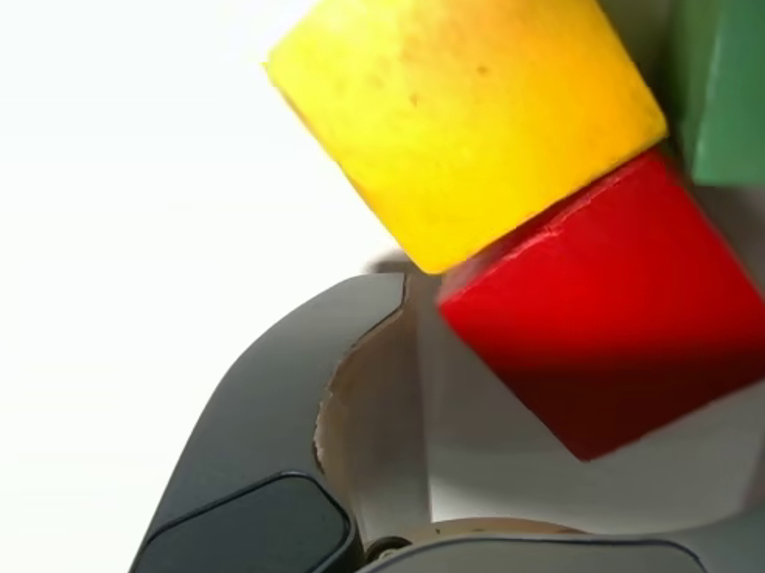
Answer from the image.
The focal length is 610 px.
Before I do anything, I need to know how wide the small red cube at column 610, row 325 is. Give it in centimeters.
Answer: Best guess: 4.1 cm.
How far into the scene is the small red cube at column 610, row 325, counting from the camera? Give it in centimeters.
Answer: I'd say 9.8 cm.
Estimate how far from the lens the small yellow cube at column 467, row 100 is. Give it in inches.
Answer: 3.3 in from the camera.
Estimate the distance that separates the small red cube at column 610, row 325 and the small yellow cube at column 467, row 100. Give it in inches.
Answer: Best guess: 1.7 in.
